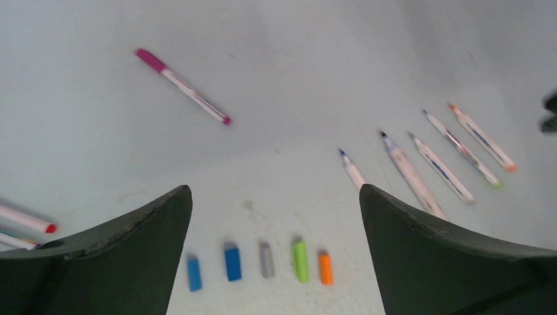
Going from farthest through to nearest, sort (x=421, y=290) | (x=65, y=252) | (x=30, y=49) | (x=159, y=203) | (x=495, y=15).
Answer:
(x=495, y=15) > (x=30, y=49) > (x=159, y=203) > (x=421, y=290) > (x=65, y=252)

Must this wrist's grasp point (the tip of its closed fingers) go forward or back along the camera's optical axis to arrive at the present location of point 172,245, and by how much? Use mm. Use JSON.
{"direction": "back", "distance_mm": 28}

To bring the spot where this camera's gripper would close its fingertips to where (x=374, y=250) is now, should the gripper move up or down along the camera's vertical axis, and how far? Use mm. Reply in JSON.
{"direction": "down", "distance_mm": 24}

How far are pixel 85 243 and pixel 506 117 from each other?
0.481 meters

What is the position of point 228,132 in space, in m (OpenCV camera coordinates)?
(-0.061, -0.031, 0.334)

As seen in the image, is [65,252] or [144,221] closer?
[65,252]

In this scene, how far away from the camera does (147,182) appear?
0.310m

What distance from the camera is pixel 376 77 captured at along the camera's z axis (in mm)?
373

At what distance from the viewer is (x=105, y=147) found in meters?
0.313

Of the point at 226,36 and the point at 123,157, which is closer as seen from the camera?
the point at 123,157

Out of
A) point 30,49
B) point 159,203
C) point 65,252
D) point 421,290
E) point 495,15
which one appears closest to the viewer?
point 65,252

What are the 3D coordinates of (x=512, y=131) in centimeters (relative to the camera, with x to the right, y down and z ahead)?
(31.4, -3.6, 37.8)

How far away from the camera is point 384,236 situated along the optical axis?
0.378 ft

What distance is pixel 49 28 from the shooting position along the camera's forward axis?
0.338 meters

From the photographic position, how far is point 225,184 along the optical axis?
31.9 centimetres

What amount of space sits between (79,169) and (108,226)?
0.877 ft

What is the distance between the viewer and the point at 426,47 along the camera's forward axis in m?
0.394

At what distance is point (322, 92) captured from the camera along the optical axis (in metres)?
0.359

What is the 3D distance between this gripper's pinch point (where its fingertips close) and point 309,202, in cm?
18.3

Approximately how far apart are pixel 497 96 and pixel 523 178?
117 millimetres

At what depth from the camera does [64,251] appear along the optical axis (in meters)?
0.065

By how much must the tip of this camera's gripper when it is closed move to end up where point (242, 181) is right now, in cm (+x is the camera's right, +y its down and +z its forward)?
(-4.1, 0.9, 17.3)

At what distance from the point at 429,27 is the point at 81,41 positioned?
0.462 meters

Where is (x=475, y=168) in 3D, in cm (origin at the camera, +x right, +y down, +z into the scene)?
(24.9, 1.3, 35.8)

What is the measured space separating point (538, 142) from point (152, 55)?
1.693 ft

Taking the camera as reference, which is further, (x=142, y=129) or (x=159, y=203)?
(x=142, y=129)

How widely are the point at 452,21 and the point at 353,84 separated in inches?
7.60
